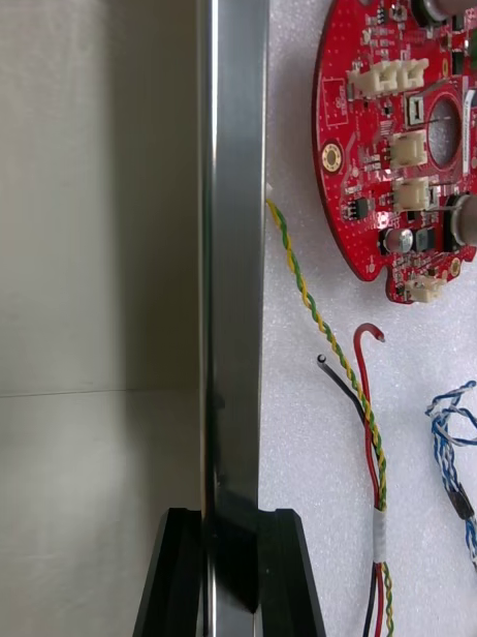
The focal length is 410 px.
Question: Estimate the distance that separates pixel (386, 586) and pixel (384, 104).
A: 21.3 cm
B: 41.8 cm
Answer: A: 21.3 cm

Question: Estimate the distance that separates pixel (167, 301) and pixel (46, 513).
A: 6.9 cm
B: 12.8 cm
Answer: A: 6.9 cm

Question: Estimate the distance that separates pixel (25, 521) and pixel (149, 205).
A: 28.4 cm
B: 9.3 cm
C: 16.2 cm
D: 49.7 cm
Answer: B: 9.3 cm

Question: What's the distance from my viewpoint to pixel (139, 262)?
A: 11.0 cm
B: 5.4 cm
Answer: A: 11.0 cm

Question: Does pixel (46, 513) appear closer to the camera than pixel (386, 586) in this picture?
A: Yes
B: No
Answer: A: Yes

